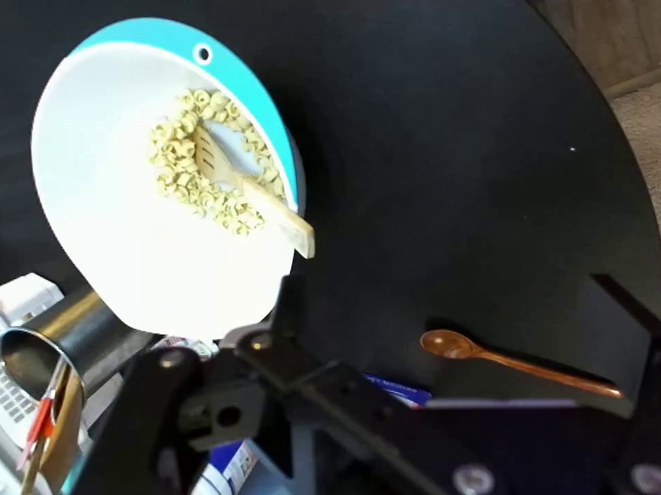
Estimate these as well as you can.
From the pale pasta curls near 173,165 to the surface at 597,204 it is 0.472m.
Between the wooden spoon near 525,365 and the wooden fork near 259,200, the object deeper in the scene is the wooden spoon.
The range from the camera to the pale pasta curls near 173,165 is 0.617m.
